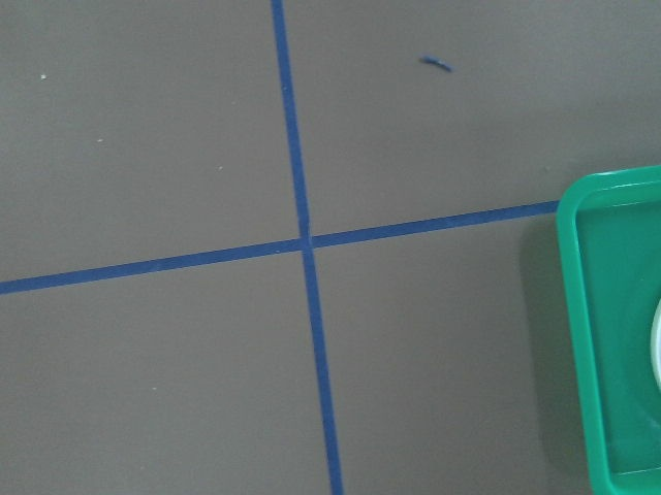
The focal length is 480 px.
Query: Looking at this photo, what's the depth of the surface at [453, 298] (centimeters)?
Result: 40.1
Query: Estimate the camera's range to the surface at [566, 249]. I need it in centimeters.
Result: 36.8
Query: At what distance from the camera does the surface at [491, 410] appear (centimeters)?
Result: 39.6
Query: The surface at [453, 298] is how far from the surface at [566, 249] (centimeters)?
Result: 9.4
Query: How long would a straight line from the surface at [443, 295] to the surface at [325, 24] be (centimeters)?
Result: 25.4
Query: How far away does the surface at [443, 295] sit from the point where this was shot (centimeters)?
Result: 40.1
